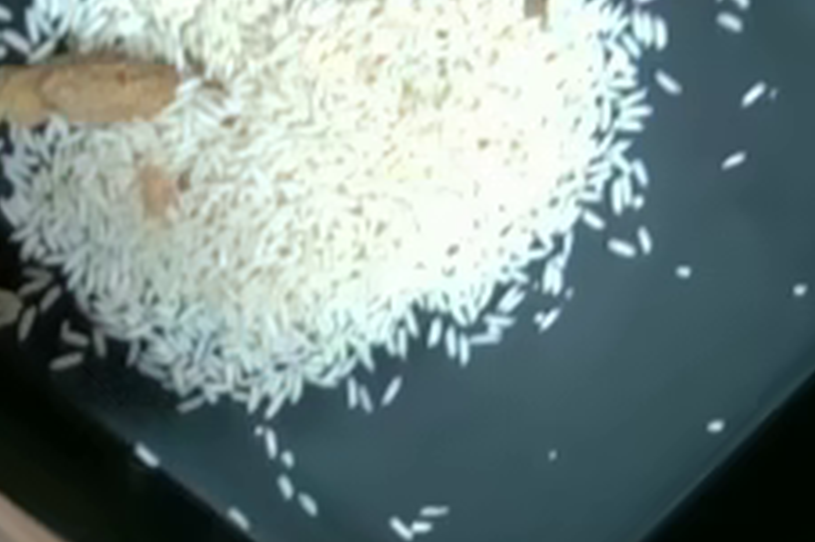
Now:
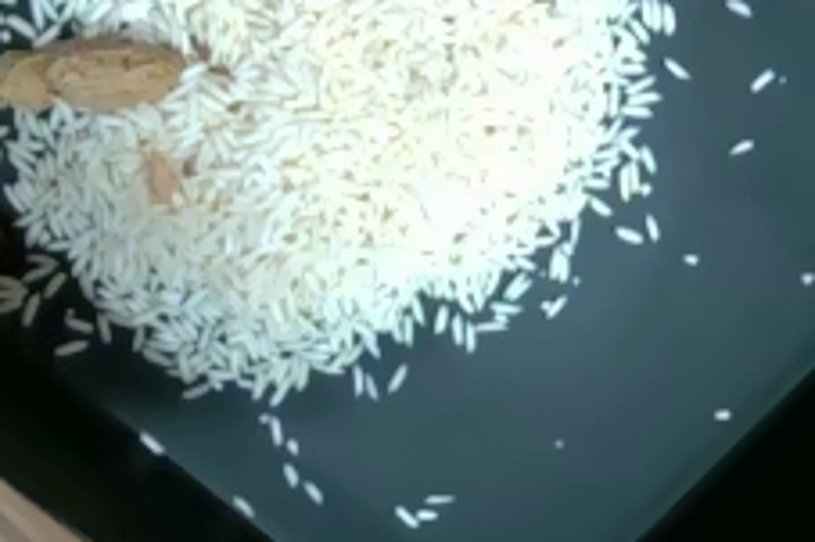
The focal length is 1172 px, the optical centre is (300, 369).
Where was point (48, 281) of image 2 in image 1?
[43, 294]
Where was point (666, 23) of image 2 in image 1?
[657, 37]
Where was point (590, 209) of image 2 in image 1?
[583, 222]
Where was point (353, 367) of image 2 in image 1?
[347, 380]
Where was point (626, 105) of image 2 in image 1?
[618, 119]
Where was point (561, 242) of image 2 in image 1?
[554, 254]
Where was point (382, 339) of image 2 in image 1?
[376, 351]
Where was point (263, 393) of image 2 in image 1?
[258, 405]
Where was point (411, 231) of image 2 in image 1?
[404, 244]
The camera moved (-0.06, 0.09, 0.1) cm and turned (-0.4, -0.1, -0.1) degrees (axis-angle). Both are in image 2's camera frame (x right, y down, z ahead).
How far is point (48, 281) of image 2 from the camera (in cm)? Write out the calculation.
Same point in image 1: (43, 294)
Lens distortion: small
With the camera's turn undone = (43, 294) rotated by (0.4, 0.1, 0.1) degrees = (45, 285)
Parallax in y = 285 - 281 = 4 px, too small to triangulate
Estimated depth: about 23.5 cm
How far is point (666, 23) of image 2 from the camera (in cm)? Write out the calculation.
Same point in image 1: (657, 37)
Lens distortion: small
With the camera's turn undone = (657, 37) rotated by (0.4, 0.1, 0.1) degrees = (661, 29)
Parallax in y = 29 - 23 = 6 px, too small to triangulate
Estimated depth: about 23.1 cm
